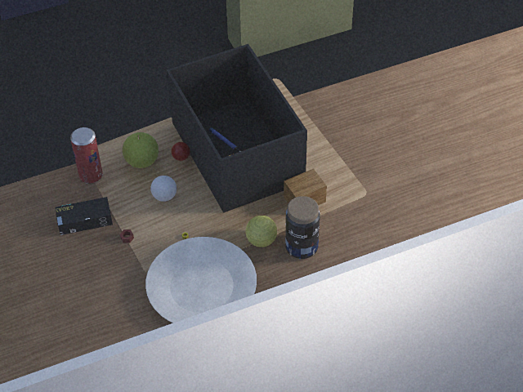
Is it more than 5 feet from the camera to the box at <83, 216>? yes
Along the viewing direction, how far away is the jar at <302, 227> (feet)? 6.7
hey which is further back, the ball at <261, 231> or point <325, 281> ball at <261, 231>
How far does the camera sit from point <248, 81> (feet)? 7.8
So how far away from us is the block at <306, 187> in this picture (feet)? 7.2
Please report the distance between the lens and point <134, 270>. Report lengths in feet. 7.0
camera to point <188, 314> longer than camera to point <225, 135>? no
